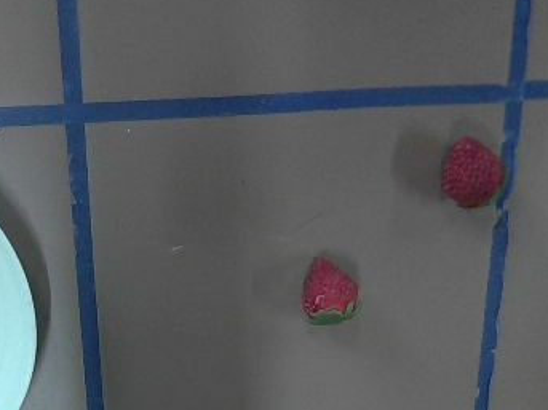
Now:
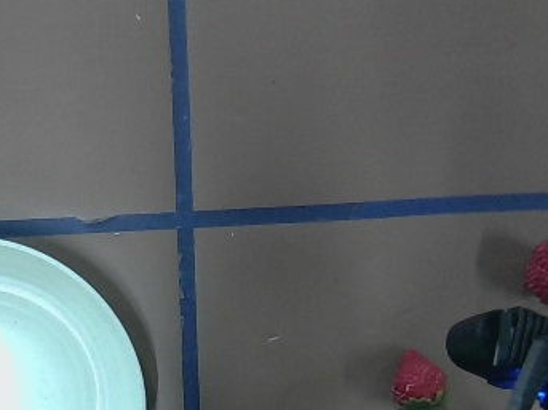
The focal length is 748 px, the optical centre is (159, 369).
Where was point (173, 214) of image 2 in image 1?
[60, 107]
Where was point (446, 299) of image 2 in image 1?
[360, 203]
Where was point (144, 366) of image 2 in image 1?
[33, 281]
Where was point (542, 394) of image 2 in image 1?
moved
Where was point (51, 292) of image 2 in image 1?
out of view
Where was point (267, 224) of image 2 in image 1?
[166, 118]
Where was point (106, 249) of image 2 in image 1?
out of view
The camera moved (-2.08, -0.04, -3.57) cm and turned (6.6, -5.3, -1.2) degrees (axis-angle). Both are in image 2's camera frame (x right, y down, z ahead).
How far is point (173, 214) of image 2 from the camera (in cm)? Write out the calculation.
In image 1: (60, 107)
Lens distortion: small
Without the rotation = (60, 107) rotated by (-6.6, 5.3, 1.2) degrees = (136, 201)
Shift in x = 136 − 173 = -37 px
Pixels from centre = 136 − 159 = -23 px
Depth = (focal length × move right − pixels from centre × move ahead) ÷ shift = (748 × (-2.08) − (-23) × (-3.57)) ÷ (-37) = (-1555.84 − 82.11) ÷ (-37) = -1637.95 ÷ (-37) = 44.3 cm
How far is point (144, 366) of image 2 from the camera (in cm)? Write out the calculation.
In image 1: (33, 281)
Lens distortion: small
Without the rotation = (33, 281) rotated by (-6.6, 5.3, 1.2) degrees = (105, 366)
Shift in x = 105 − 144 = -39 px
Pixels from centre = 105 − 159 = -54 px
Depth = (focal length × move right − pixels from centre × move ahead) ÷ shift = (748 × (-2.08) − (-54) × (-3.57)) ÷ (-39) = (-1555.84 − 192.78) ÷ (-39) = -1748.62 ÷ (-39) = 44.8 cm
